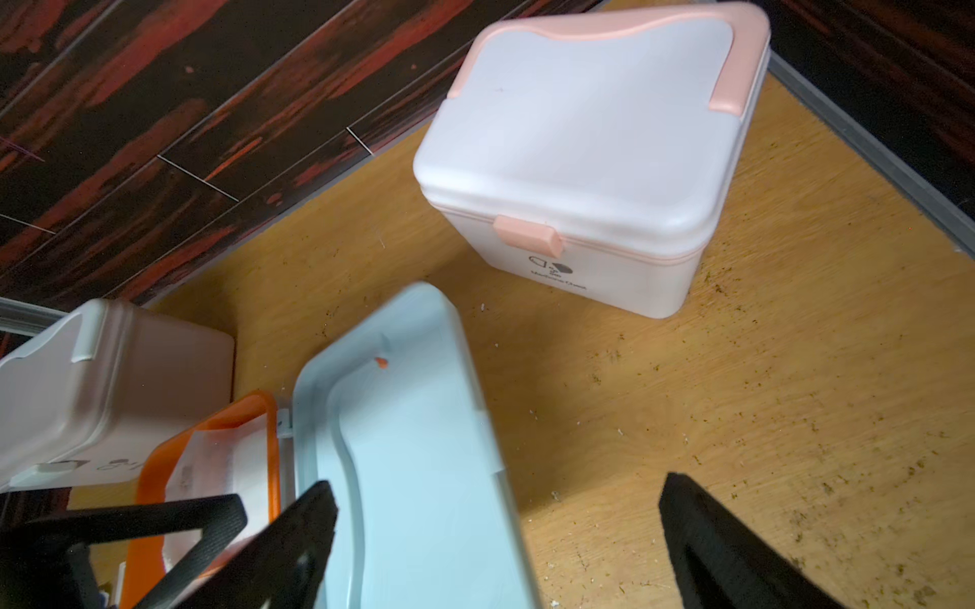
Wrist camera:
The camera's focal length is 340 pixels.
What's the planar correction from the current tool axis to the lid at column 587, row 128? Measure in cm.
=> 5.5 centimetres to the right; 8.3 centimetres up.
I'd like the distance from the camera to the lid at column 587, row 128. Measure in cm.
=> 20.6 centimetres.
